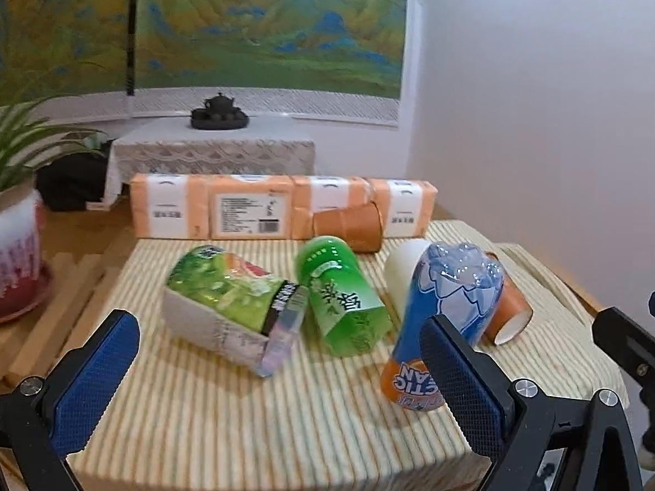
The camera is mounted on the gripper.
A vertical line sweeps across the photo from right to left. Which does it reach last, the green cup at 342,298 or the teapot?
the teapot
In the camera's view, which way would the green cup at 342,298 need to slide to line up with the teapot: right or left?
left
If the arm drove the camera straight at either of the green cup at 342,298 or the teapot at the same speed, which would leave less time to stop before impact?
the green cup
